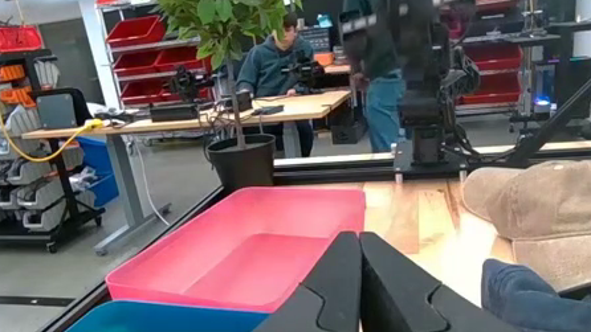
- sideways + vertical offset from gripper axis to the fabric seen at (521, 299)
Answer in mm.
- right: 161mm, down: 164mm
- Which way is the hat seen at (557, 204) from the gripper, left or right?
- right
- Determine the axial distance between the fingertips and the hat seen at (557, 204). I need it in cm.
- 34.3cm
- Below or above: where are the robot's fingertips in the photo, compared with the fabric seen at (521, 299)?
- above
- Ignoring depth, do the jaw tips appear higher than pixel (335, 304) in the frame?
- yes
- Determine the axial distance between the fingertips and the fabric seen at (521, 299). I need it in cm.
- 21.1cm
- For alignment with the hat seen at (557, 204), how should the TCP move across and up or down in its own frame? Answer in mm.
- right: 253mm, down: 132mm
